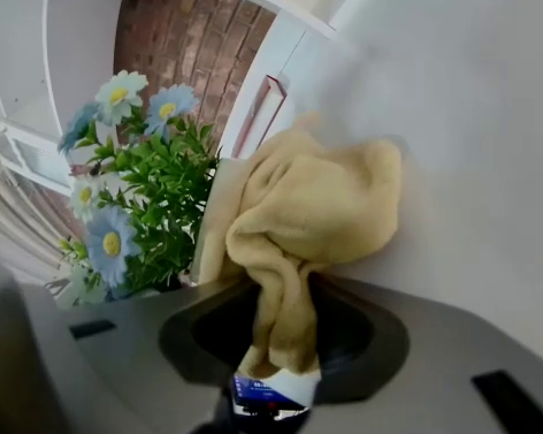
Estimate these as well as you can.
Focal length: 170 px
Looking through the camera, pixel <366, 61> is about 10.6 cm away.
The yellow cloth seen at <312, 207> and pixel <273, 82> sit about 36.1 cm from each other.
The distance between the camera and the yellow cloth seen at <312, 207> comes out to 9.3 cm.
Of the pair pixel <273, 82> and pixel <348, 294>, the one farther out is pixel <273, 82>.
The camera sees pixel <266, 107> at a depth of 29.0 cm.
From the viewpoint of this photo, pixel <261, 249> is 9.7 cm away.
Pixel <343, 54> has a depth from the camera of 13.7 cm.
